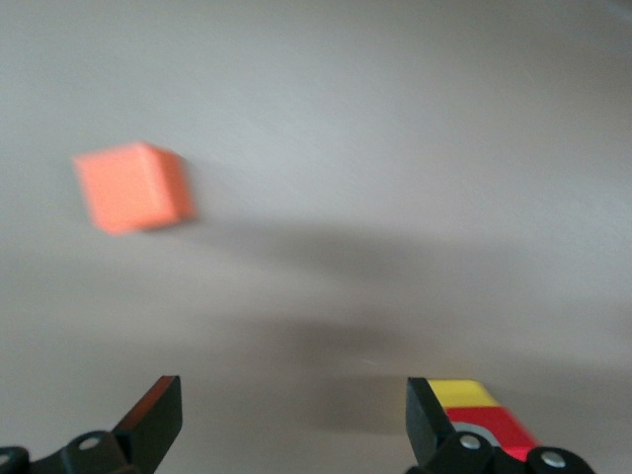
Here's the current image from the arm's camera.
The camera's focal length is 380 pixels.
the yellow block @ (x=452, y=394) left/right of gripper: Right.
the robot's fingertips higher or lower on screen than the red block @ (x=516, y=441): Higher.
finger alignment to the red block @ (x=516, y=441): 0.142 m right and 0.079 m down.
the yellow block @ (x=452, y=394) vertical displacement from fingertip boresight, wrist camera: 0.076 m down.
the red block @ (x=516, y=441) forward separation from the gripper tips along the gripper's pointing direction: 0.082 m.
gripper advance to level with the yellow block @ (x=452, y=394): 0.141 m.
